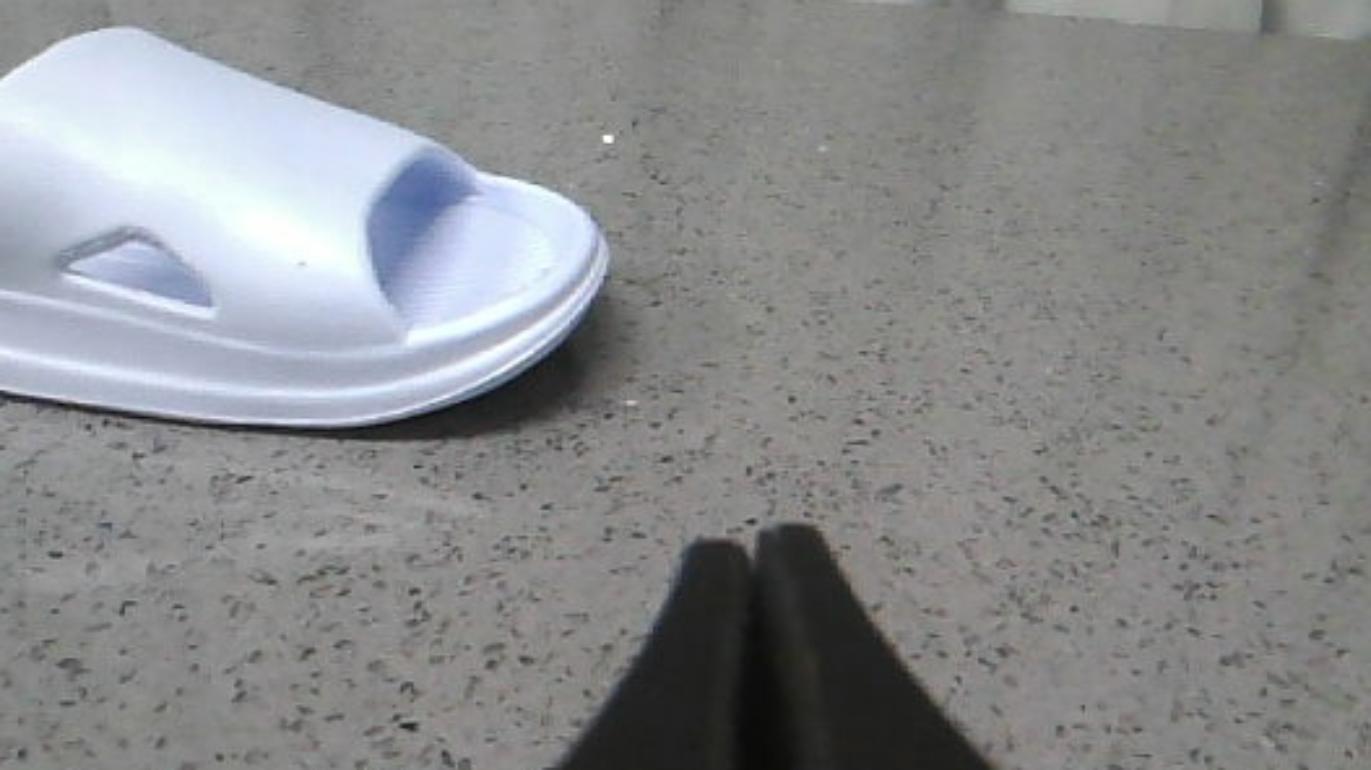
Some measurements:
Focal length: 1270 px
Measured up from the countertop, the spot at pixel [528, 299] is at 2.8 cm.
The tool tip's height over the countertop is 7.6 cm.
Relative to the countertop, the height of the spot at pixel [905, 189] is 0.0 cm.
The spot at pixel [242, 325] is 2.4 cm above the countertop.
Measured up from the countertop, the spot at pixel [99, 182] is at 4.7 cm.
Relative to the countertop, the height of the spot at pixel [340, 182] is 4.3 cm.
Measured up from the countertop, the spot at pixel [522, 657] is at 0.0 cm.
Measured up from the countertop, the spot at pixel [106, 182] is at 4.7 cm.
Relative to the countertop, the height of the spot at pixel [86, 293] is 2.5 cm.
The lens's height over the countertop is 15.8 cm.
